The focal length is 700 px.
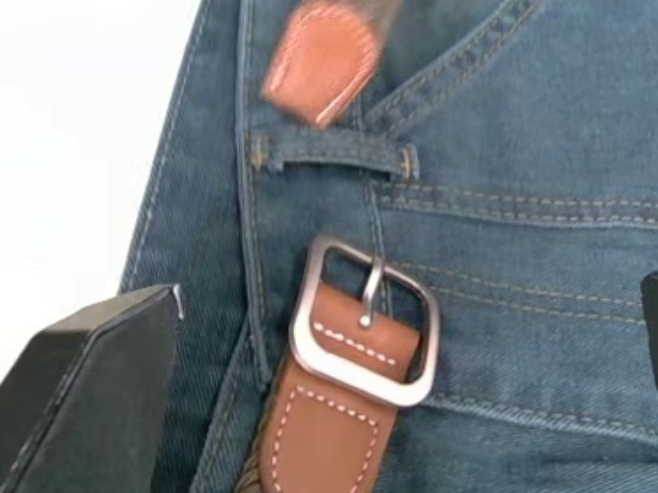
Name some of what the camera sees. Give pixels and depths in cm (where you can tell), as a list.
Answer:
- denim shorts (634, 264)
- silver buckle (363, 320): 18.6 cm

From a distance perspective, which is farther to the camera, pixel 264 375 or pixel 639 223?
pixel 639 223

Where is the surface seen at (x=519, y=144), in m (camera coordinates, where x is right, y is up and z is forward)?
(0.066, 0.036, 0.240)

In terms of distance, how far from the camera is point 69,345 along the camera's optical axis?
78mm

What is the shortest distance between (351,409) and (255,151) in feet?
0.283

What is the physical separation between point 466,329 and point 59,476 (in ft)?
0.516

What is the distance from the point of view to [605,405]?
200mm

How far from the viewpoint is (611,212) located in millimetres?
232

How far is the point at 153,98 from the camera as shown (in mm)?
242

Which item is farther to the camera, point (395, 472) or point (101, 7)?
point (101, 7)

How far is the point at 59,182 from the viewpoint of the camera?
22.7 cm

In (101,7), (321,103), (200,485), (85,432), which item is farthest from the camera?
(101,7)

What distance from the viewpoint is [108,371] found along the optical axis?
8.0 centimetres

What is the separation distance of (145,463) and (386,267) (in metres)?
0.121

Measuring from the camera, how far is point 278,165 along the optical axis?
0.698 ft

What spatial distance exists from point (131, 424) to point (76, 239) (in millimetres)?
145

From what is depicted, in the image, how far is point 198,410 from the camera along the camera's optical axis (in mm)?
185

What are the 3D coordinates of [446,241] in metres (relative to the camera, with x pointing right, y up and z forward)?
(0.038, 0.002, 0.221)
